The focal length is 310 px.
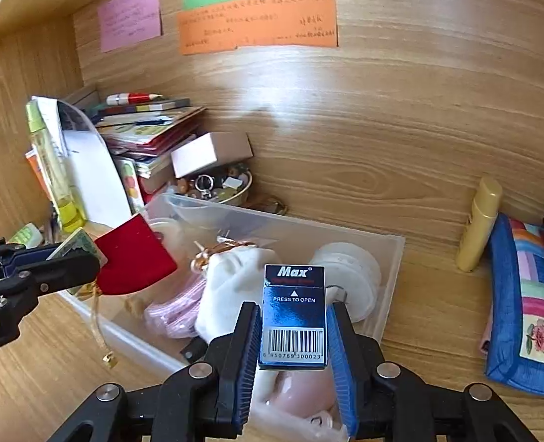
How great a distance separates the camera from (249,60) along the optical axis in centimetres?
32.5

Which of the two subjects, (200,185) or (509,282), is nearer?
(509,282)

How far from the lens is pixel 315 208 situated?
39.1 centimetres

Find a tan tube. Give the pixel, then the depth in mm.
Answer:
(477, 225), 252 mm

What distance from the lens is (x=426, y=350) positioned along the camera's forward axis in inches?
8.73

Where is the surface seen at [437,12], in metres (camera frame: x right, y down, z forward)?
(0.149, -0.198, 0.206)

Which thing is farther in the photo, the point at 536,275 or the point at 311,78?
the point at 311,78

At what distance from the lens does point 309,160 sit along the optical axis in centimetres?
36.3

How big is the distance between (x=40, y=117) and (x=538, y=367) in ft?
1.997

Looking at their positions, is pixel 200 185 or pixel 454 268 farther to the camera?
pixel 200 185

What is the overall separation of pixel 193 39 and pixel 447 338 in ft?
1.434

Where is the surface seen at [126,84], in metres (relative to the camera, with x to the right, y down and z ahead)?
(-0.237, -0.223, 0.424)

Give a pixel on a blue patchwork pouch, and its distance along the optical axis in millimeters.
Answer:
(539, 309), 160 millimeters

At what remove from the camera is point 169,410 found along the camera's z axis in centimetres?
6.1

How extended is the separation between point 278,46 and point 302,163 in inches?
5.63

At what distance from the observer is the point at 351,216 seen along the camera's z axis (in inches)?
14.70

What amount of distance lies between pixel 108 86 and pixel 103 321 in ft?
1.402

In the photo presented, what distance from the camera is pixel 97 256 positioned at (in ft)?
0.528

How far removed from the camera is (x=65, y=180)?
0.396m
